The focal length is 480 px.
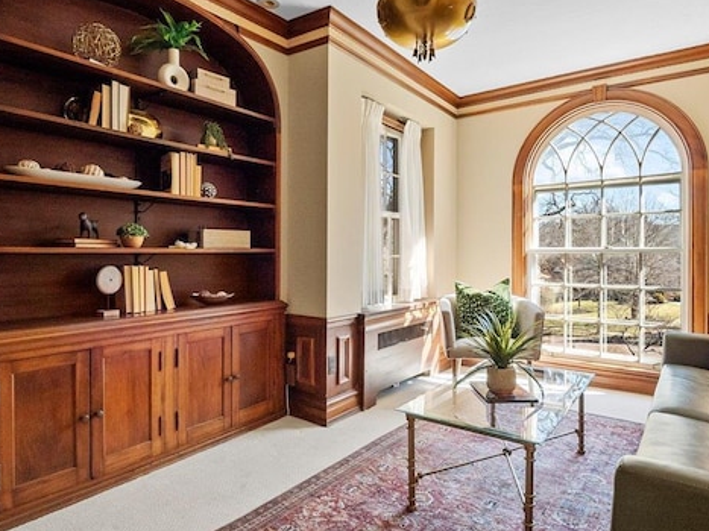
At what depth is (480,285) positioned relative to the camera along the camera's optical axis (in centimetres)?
486

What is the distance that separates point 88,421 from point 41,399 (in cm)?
25

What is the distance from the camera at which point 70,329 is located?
7.57 ft

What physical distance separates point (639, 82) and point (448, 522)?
3.86m

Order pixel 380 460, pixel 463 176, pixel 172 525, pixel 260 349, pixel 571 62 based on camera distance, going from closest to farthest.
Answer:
1. pixel 172 525
2. pixel 380 460
3. pixel 260 349
4. pixel 571 62
5. pixel 463 176

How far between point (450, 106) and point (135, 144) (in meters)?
3.18

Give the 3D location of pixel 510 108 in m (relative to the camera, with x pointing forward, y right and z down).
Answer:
(4.64, 1.55, -1.56)

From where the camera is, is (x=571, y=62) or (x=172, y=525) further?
(x=571, y=62)

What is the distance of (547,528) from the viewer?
6.77 ft

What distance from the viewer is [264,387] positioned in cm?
335

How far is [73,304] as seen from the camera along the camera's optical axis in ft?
8.83

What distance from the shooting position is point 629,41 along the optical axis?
358 cm

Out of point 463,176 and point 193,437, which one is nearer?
point 193,437

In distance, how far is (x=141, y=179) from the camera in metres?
2.97

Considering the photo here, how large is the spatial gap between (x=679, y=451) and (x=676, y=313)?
2.67 meters

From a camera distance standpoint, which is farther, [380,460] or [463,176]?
[463,176]

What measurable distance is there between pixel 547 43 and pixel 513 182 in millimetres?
1383

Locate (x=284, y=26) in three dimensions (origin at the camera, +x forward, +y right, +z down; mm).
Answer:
(3393, -497, -1714)

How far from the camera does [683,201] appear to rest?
12.8 ft

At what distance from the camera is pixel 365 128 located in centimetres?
372

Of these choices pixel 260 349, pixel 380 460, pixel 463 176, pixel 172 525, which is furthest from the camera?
pixel 463 176

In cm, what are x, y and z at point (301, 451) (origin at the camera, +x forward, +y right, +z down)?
(288, -32, 111)

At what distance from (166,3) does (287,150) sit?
1.16 m
